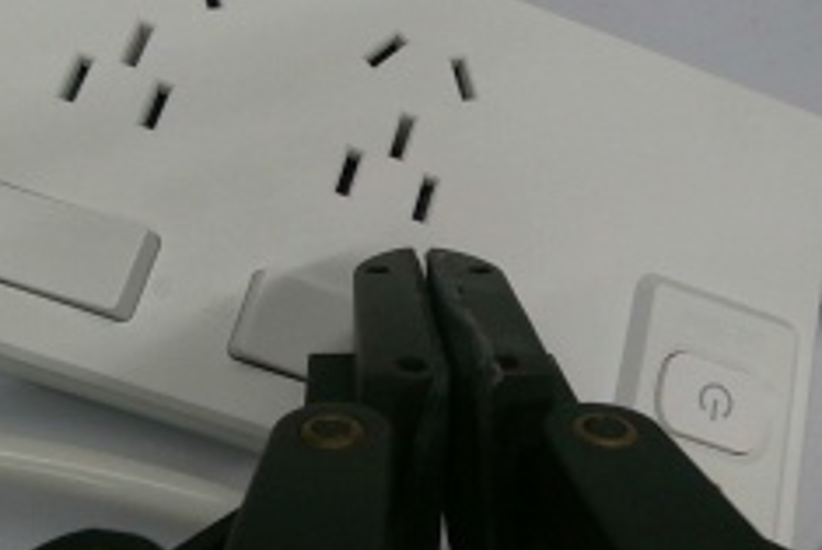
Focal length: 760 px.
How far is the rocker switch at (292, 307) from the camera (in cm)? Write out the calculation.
Actual size ~ 1.6 cm
Opposite edges: (287, 375), (296, 270)
Apparent size = sqrt((296 - 287)**2 + (375 - 270)**2) = 105 px
Depth = focal length * actual size / apparent size = 760 * 1.6 / 105 = 11.6 cm
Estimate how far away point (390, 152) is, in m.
0.122
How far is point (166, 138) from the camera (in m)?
0.116
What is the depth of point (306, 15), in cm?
12.5
